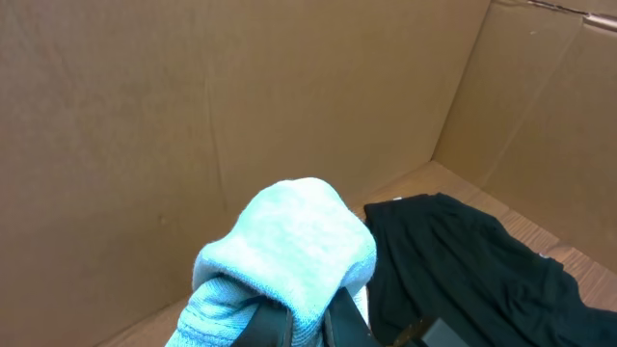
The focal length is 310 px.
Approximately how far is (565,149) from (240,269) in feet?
2.78

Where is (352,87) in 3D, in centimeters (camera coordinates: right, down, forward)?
(7.7, -15.6, 56.2)

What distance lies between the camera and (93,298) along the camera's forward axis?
0.47 m

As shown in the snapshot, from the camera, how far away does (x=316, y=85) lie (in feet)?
1.66

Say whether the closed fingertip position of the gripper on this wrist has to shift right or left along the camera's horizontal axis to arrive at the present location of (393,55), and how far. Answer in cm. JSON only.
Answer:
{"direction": "right", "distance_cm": 15.7}

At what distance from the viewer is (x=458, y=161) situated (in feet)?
3.02

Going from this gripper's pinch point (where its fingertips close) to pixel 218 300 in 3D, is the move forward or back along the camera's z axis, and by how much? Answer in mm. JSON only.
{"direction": "back", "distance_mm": 24}

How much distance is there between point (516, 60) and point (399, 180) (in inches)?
15.90

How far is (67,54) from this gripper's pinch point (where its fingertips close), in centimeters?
32.0

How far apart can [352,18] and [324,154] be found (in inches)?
9.99

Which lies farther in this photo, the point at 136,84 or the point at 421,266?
the point at 421,266

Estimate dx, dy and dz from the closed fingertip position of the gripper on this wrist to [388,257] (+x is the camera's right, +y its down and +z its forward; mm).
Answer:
(175, 150, 592)

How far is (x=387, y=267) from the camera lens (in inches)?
26.29

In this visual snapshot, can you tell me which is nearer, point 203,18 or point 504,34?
point 203,18

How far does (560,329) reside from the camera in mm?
568

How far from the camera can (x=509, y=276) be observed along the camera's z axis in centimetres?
64.6

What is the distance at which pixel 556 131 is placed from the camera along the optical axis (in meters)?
0.69

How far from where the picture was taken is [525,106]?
714 mm

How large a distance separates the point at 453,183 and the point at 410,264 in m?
0.35

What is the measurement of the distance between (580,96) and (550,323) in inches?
17.62

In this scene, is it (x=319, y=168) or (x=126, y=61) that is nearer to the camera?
(x=126, y=61)

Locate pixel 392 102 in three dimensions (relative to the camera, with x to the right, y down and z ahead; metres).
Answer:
(0.178, -0.153, 0.670)

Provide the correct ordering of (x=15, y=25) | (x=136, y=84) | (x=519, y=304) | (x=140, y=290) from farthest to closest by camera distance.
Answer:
1. (x=519, y=304)
2. (x=140, y=290)
3. (x=136, y=84)
4. (x=15, y=25)

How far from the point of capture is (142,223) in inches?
17.53

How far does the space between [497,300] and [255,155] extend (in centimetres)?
54.4

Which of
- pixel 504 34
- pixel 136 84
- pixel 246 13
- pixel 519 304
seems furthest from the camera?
pixel 504 34

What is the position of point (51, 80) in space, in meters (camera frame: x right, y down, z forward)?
(-0.237, -0.086, 0.284)
